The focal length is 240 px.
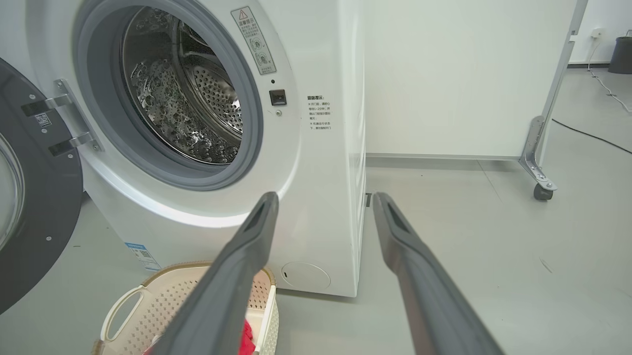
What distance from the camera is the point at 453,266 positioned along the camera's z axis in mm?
597

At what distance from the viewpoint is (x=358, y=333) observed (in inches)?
19.13

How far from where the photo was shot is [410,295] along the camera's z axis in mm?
69

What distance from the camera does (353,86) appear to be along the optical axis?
33.4 cm

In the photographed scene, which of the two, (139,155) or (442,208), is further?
(442,208)

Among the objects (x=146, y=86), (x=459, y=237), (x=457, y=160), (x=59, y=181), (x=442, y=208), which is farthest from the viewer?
(x=457, y=160)

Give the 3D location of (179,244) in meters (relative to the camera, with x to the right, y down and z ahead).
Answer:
(-0.303, 0.154, 0.540)

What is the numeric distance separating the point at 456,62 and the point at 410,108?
18.8cm

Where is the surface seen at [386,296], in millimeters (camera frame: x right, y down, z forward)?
(163, 273, 549)

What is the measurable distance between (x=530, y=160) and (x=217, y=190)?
40.19 inches

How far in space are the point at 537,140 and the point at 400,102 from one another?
1.588 feet

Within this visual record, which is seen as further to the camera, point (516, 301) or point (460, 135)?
point (460, 135)

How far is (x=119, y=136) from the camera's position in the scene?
430 millimetres

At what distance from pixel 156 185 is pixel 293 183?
30.3 cm

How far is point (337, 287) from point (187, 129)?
547 mm

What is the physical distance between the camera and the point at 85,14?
1.036ft

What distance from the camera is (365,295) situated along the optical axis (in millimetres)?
555

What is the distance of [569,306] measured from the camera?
0.478 m

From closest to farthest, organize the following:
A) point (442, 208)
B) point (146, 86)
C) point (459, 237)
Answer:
point (146, 86) < point (459, 237) < point (442, 208)

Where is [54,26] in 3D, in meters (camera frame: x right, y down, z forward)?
(-0.384, -0.222, 0.332)

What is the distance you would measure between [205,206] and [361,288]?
39.4 centimetres

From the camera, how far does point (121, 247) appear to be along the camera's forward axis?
78.7 cm
